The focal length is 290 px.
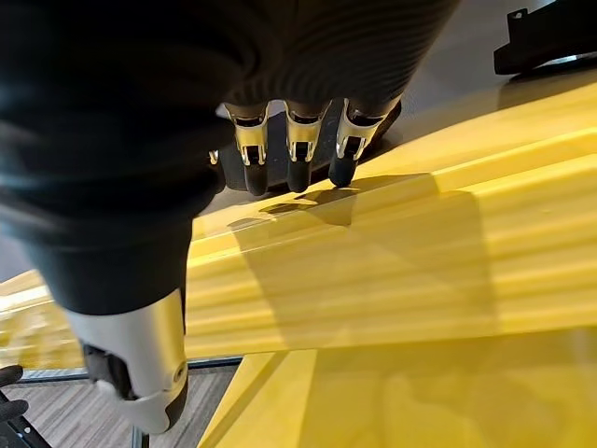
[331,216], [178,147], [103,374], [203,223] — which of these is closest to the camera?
[178,147]

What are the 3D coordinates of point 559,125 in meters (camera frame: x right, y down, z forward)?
(0.104, -0.043, 0.111)

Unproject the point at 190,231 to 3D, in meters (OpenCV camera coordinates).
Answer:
(-0.021, -0.001, 0.066)

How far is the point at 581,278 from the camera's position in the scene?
0.086 meters

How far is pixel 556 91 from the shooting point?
0.200 metres

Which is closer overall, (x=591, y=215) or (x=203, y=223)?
(x=591, y=215)

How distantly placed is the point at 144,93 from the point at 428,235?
0.090m

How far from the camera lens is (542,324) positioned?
95 millimetres

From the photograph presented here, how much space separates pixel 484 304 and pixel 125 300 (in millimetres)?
108

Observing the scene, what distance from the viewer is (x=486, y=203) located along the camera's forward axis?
89mm

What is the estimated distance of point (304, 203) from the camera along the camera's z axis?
0.132 m

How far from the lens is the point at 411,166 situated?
0.149 meters

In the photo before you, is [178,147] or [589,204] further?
[589,204]

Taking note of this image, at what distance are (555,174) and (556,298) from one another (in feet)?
0.126

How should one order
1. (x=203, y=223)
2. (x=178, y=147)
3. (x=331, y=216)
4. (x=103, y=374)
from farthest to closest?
(x=203, y=223)
(x=331, y=216)
(x=103, y=374)
(x=178, y=147)

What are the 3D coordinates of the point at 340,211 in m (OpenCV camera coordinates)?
(0.021, -0.010, 0.109)

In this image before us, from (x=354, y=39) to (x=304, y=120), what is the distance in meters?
0.069

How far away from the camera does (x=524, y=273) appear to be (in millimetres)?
92

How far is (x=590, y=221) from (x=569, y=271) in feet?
0.052

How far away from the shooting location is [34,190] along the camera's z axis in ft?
0.154

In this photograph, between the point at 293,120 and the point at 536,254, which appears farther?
the point at 293,120

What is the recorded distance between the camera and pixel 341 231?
0.109 meters

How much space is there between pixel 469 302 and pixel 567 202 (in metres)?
0.041
